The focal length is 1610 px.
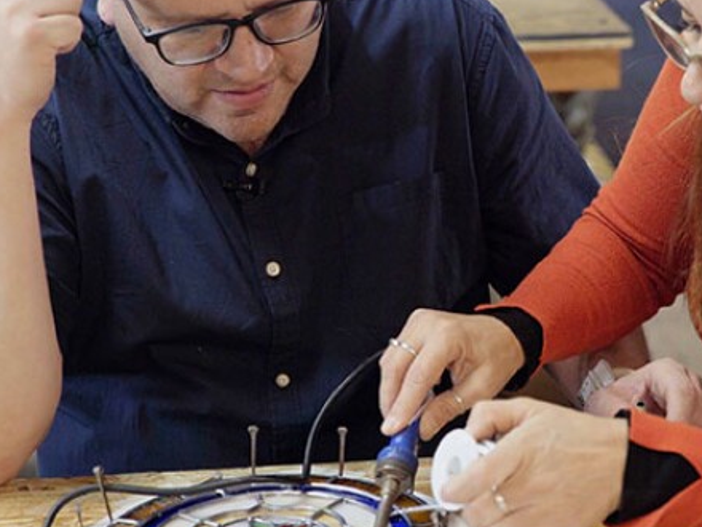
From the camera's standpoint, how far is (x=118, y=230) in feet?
5.72

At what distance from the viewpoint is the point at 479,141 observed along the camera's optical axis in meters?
1.85

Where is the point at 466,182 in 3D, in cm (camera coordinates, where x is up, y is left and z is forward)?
(9, -13, 184)

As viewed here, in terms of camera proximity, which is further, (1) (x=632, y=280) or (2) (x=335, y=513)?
(1) (x=632, y=280)

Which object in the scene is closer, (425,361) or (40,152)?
(425,361)

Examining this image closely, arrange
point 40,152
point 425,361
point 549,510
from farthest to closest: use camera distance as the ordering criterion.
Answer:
point 40,152
point 425,361
point 549,510

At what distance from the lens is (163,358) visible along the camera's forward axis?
5.87ft

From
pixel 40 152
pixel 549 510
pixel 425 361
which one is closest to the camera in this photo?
pixel 549 510

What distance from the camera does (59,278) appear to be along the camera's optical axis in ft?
5.58

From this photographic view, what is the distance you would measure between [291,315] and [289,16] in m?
0.36

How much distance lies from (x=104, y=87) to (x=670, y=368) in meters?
0.67

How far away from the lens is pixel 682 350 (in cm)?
398

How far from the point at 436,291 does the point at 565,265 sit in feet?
0.72

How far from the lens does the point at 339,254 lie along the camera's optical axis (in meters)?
1.80

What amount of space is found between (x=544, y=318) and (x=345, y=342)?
274 mm

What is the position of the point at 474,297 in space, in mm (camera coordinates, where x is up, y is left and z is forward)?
(-40, -145, 1896)

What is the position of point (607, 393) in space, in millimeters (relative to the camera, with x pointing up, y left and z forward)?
(-127, -249, 1563)

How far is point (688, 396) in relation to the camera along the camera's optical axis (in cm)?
148

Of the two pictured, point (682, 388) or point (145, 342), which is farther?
point (145, 342)

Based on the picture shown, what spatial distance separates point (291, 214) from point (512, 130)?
0.28 metres

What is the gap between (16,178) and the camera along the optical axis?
155cm

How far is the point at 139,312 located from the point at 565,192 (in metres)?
0.51

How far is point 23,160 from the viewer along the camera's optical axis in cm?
155
